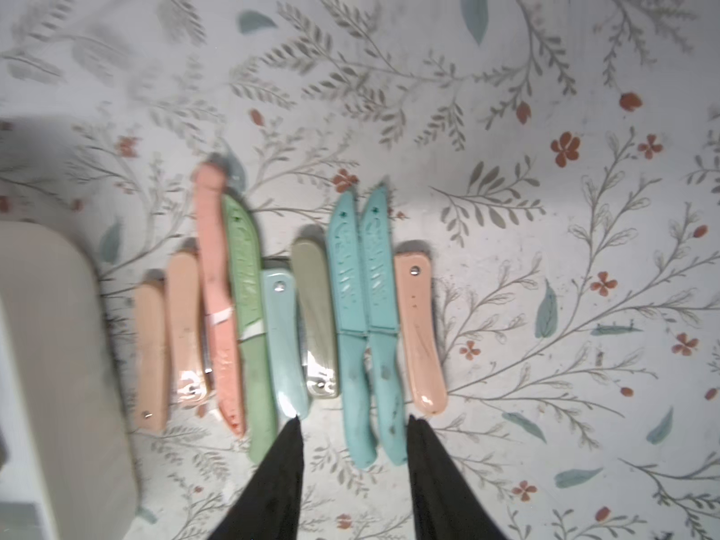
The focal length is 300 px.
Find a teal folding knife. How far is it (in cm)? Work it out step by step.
Location: (362, 263)
Opposite edges: (337, 330), (398, 324)
Apparent size = √((398 - 337)² + (330 - 324)²) = 61 px
True size ≈ 3.8 cm
Distance from the camera = focal length × true size / apparent size = 300 × 3.8 / 61 = 18.7 cm
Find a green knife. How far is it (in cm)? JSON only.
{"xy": [245, 265], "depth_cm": 19.1}
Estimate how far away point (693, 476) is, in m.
0.20
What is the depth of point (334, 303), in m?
0.19
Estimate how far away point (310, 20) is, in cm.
17.2
